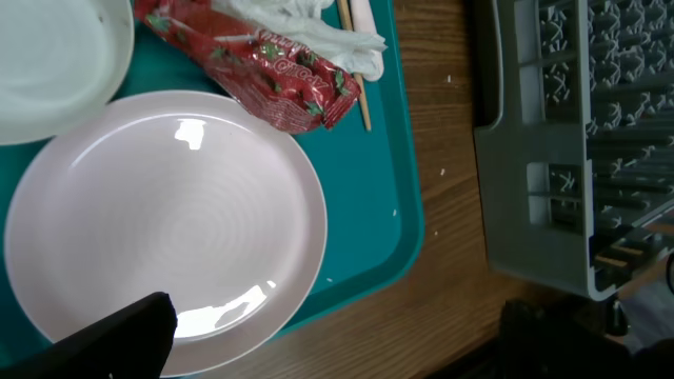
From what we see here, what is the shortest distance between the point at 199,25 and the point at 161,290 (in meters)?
0.17

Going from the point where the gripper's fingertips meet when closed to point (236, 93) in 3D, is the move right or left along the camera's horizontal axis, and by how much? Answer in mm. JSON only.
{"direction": "left", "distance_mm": 62}

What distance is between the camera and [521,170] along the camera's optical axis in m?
0.32

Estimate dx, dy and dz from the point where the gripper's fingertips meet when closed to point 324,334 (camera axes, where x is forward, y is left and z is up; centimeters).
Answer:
(20.3, 1.0, -9.1)

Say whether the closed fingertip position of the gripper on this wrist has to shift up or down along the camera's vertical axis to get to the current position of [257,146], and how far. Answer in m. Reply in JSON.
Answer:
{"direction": "up", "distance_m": 0.065}

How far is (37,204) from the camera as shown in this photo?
0.617 ft

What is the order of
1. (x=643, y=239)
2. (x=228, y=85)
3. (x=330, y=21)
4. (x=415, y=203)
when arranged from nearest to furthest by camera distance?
1. (x=228, y=85)
2. (x=330, y=21)
3. (x=415, y=203)
4. (x=643, y=239)

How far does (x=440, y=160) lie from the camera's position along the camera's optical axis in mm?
334

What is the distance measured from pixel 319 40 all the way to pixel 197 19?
0.248 ft

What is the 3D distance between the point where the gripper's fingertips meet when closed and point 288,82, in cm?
14.3

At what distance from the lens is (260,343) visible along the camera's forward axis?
0.24 meters

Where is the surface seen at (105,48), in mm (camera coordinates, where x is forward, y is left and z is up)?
(200, 137, 84)

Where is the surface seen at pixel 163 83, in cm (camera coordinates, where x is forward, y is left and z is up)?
(21.9, 11.2, 6.9)

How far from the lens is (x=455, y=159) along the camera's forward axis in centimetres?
34.3

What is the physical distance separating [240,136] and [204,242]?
0.260 feet

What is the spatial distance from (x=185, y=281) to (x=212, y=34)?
0.16m

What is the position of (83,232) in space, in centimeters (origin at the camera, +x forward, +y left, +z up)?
(20.7, 15.5, -2.5)

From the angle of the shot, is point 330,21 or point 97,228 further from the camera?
point 330,21

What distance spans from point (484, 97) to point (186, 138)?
27.5 centimetres

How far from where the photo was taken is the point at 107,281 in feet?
0.71

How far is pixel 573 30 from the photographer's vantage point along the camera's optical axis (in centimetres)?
25.1

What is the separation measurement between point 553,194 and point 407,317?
177mm

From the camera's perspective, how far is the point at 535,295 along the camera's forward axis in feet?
1.40

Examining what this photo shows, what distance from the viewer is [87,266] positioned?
0.692ft

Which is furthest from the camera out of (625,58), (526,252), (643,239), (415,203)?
(625,58)

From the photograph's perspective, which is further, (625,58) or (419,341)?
(625,58)

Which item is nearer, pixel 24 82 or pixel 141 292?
pixel 24 82
